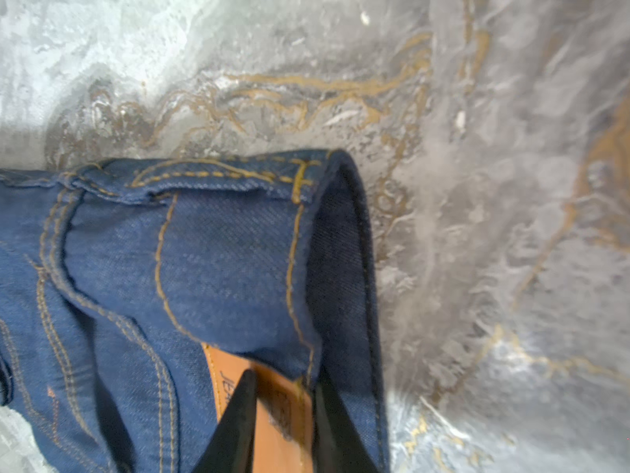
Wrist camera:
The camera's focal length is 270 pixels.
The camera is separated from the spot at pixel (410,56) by 7.5 centimeters.
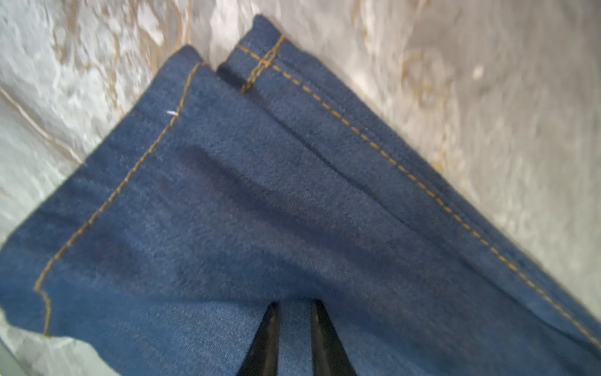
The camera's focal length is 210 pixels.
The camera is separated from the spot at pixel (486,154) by 7.9 centimeters.
